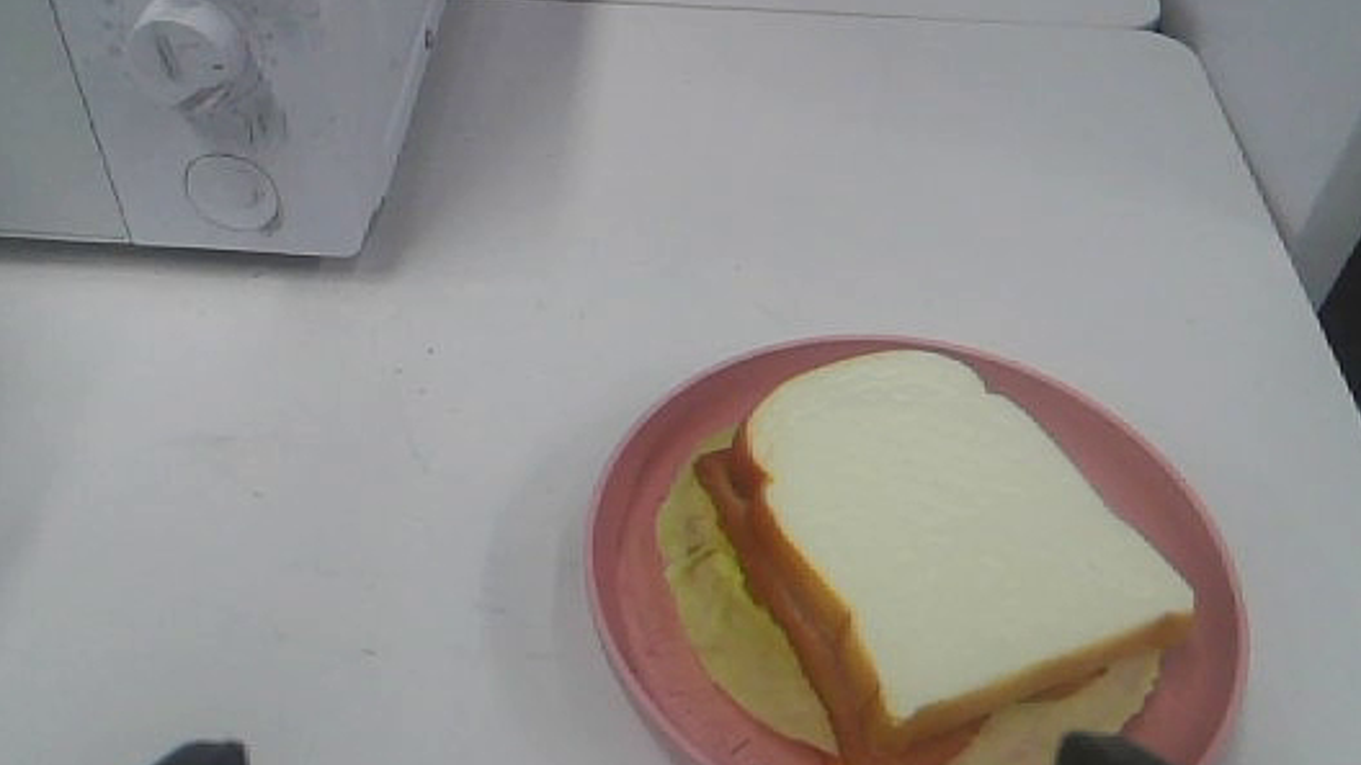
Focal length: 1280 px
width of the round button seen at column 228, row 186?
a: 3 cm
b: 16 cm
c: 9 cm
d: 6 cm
a: 3 cm
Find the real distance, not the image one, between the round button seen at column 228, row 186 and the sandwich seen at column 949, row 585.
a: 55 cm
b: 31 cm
b: 31 cm
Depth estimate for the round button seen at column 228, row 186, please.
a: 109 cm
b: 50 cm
b: 50 cm
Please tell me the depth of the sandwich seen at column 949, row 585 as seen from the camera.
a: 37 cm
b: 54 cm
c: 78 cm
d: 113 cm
a: 37 cm
